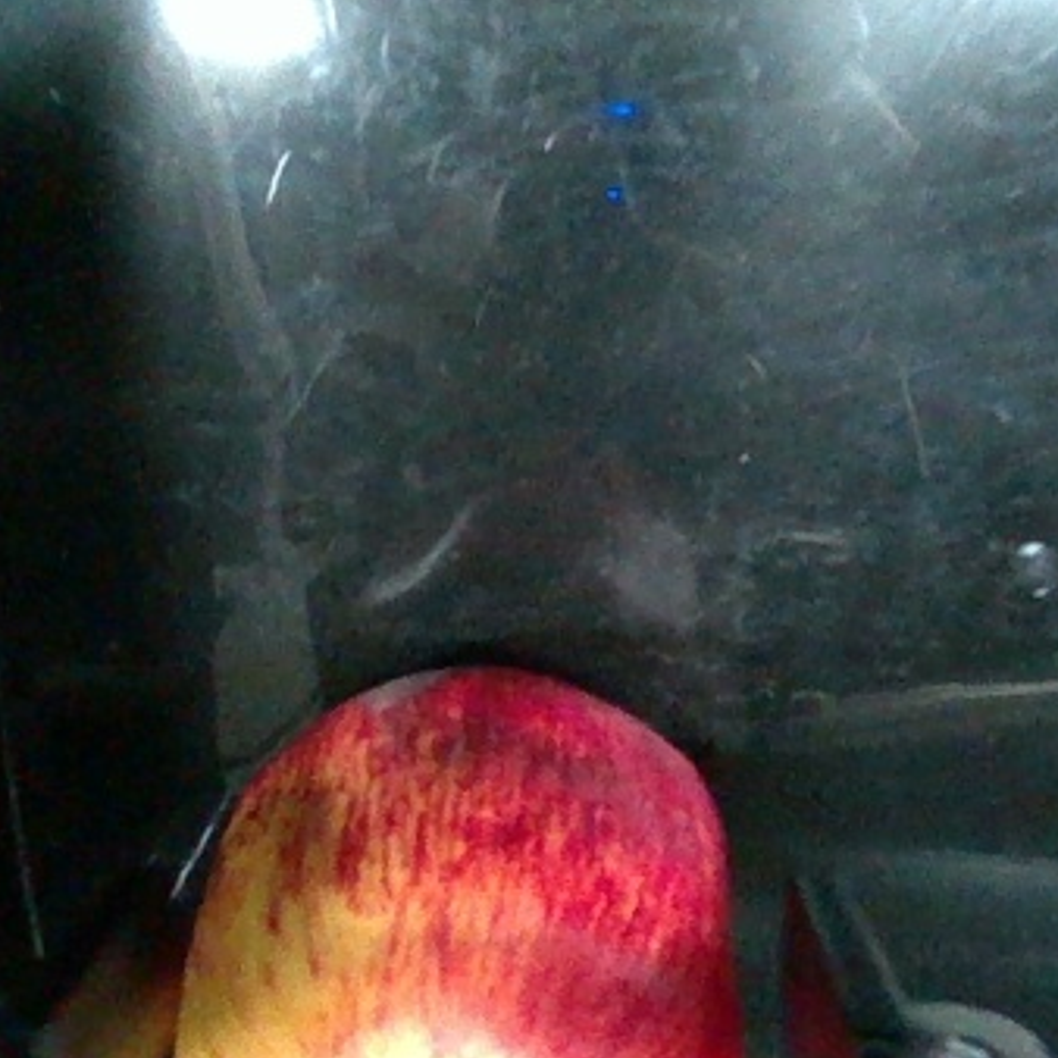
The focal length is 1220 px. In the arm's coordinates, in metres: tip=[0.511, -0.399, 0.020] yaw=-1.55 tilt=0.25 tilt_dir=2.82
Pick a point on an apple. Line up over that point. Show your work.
Apple: at (464, 987)
Where the gripper would land: (499, 850)
Error right in the picture ≈ 0.006 m (as if seen from straight overhead; perspective puts the point's pixel left of the landing spot)
Error up in the picture ≈ 0.031 m (as if seen from straight overhead; perspective puts the point's pixel below the landing spot)
Picture right, in the arm's axes = (cos(yaw), sin(yaw)) = (cos(-1.55), sin(-1.55)) = (0.021, -1.000)
Picture up, in the arm's axes = (-sin(yaw), cos(yaw)) = (1.000, 0.021)
Move = error right × picture right + error up × picture up = 0.006 × (0.021, -1.000) + 0.031 × (1.000, 0.021) = (0.031, -0.005) m
Target = tip + move = (0.511, -0.399) + (0.031, -0.005) = (0.542, -0.404) m
Length of the move = √(0.031² + (-0.005)²) = 0.031 m
Already lined up (within 0.02 m)? 0.031 ≥ 0.02, so no
